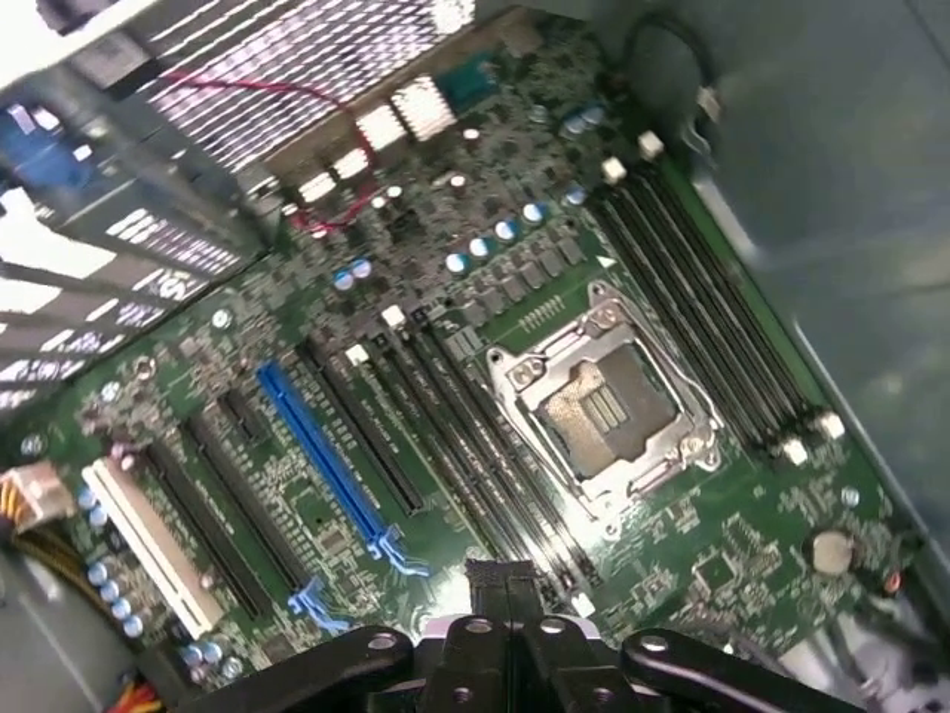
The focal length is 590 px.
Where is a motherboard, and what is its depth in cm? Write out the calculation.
Location: (529, 363)
Opposite edges: (158, 646), (742, 270)
Size in the image = √((742 - 158)² + (646 - 270)²) = 695 px
Physical size ≈ 31.1 cm
Depth = focal length × physical size / size in the image = 590 × 31.1 / 695 = 26.4 cm
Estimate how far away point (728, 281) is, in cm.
26.7
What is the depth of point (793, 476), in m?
0.272
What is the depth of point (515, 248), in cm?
26.6
